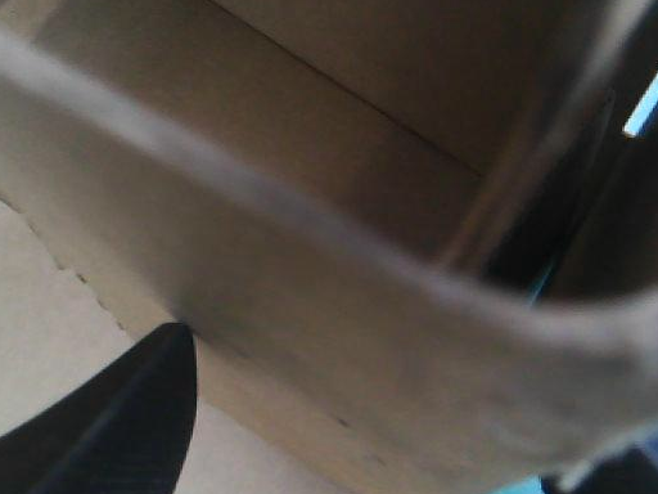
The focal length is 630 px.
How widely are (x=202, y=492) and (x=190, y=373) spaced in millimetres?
99

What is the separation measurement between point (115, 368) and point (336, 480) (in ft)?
0.359

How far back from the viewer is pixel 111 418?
0.088 meters

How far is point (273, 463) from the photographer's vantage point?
20.2 centimetres

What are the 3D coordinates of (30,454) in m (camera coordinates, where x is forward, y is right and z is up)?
(0.078, -0.035, -0.024)

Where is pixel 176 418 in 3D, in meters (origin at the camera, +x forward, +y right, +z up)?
(0.113, -0.026, -0.029)

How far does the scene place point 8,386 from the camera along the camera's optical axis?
0.749ft

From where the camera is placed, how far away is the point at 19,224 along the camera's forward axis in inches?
9.73

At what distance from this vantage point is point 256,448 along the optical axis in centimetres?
20.4

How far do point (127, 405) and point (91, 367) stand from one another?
144mm

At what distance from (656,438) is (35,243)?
0.222m

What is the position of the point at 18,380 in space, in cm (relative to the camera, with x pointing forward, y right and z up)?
(22.8, -10.6, -4.5)

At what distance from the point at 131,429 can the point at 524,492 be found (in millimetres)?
136

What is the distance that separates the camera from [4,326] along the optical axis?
0.773ft

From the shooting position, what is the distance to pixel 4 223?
0.817 feet

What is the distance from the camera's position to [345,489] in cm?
19.6

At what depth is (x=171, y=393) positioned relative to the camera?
10.9 cm
